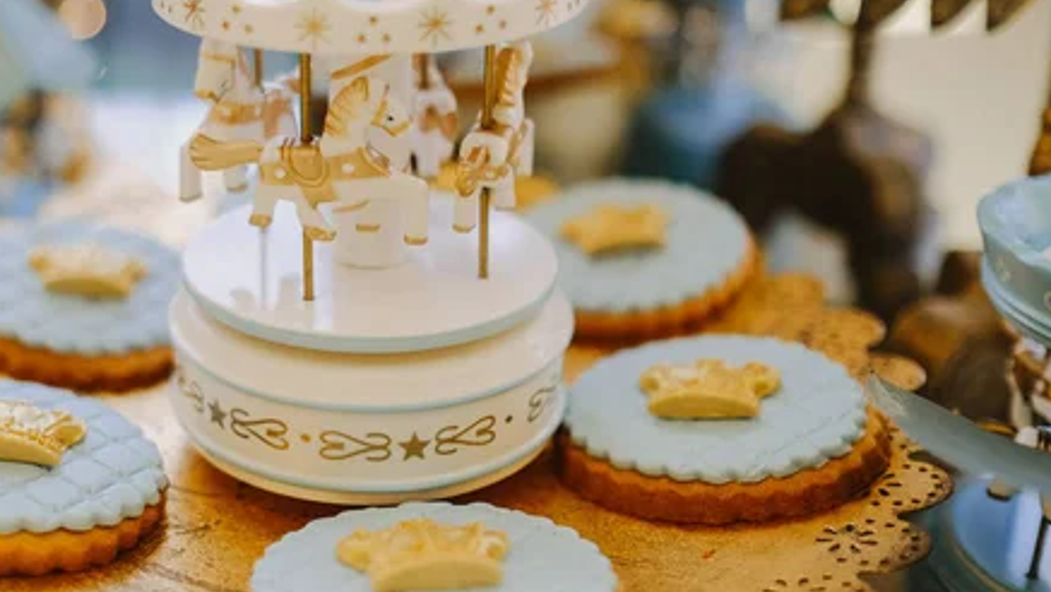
The scene depth at the gold ornament at pixel column 426, row 557 is 59.3 centimetres.
The scene depth at the carousel figurine at pixel column 345, row 200 is 64.0 centimetres.
The scene depth at the spot at column 80, row 362 is 71.0 centimetres.
